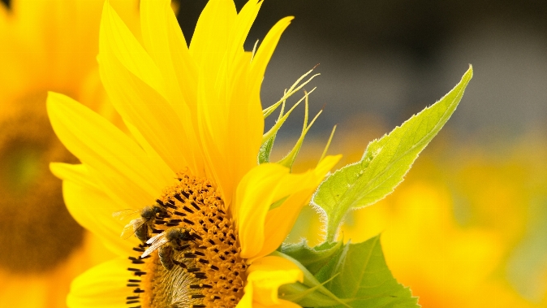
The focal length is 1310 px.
- For this image, determine the depth of the yellow sunflower petal at [146, 114]. (Unit: centimetres)
- 39.1 centimetres
- depth of the point at [111, 149]
(Unit: centimetres)
- 40.6 centimetres
- Checking: how far is the dark flower center in background at [21, 194] from my camera right now, in centimetres?
- 68.0 centimetres
- Please estimate how far the sunflower center disc at [189, 306] lies from the yellow sunflower petal at [146, 114]. (Unit: centimetres)
- 5.9 centimetres
- Can you measure the dark flower center in background at [21, 194] to the point at [277, 227], in centimetres?
- 34.4 centimetres
- Range to the sunflower center disc at [189, 306], in centimetres?
- 39.1 centimetres
